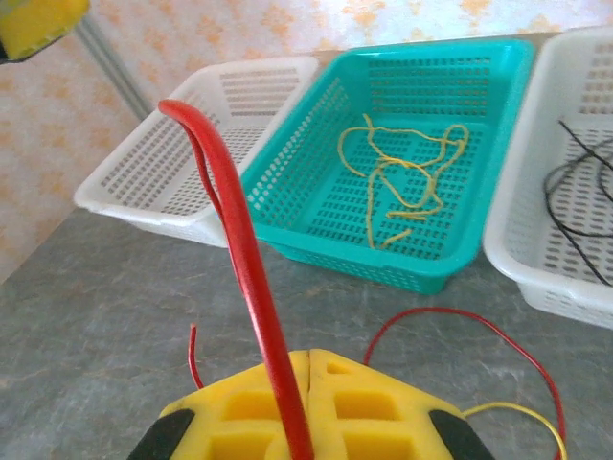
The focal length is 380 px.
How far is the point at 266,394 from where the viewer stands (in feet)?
0.23

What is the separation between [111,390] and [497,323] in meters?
0.42

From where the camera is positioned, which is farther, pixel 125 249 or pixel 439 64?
pixel 125 249

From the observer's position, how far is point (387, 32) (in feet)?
1.71

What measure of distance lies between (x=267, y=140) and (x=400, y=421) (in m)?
0.43

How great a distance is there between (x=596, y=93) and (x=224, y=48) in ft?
1.84

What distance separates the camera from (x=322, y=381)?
0.240ft

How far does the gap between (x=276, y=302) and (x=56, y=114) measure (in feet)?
2.06

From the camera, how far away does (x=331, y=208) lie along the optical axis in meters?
0.50

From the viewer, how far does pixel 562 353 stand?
1.031 feet

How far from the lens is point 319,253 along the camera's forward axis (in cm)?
32.6

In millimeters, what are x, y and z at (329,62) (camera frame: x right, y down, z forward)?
(31, -261, 594)

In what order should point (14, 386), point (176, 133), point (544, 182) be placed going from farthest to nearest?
point (176, 133), point (14, 386), point (544, 182)

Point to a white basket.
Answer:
(189, 158)

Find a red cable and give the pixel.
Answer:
(244, 259)

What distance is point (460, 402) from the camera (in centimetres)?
31.4

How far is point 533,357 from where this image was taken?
318mm

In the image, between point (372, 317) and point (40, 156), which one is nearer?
point (372, 317)

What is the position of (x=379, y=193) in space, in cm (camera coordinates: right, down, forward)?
(9.1, -4.4, 49.1)
